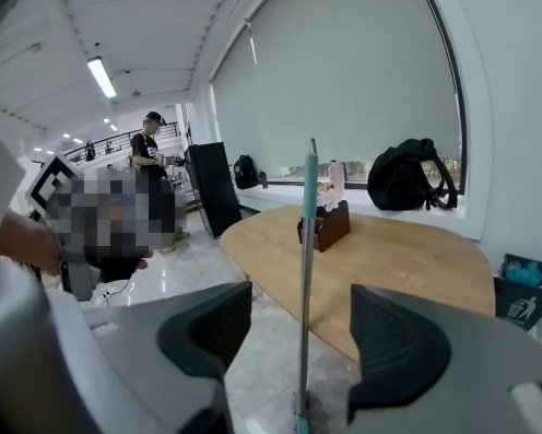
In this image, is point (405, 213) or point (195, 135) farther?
point (195, 135)

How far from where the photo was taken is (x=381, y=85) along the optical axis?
0.658m

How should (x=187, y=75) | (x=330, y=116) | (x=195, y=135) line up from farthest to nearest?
(x=195, y=135) > (x=187, y=75) > (x=330, y=116)

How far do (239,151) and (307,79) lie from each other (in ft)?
5.453

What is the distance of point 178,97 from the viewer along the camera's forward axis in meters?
3.248

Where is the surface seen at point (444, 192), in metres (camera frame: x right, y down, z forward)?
(0.948, -0.121, 0.608)

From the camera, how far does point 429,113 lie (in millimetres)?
517

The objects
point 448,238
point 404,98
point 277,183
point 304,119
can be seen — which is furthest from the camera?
point 277,183

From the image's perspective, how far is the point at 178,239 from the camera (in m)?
2.160

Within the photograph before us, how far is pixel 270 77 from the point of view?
137.1 cm

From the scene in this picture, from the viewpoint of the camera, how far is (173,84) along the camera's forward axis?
9.268ft

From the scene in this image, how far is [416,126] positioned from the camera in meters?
0.605

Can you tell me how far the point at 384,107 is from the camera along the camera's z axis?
709mm

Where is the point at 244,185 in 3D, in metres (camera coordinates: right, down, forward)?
(-0.396, -0.458, 2.394)

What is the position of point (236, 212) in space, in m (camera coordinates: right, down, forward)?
(-0.418, -0.051, 2.009)

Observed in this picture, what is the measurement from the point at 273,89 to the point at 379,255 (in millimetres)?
1755

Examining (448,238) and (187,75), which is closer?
(448,238)

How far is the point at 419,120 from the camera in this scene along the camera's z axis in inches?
22.93

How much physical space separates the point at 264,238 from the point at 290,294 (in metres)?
0.314

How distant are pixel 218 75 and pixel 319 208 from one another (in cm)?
325.5

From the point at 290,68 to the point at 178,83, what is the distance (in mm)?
3252

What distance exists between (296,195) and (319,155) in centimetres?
40.4

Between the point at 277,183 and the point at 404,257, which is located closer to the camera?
the point at 404,257
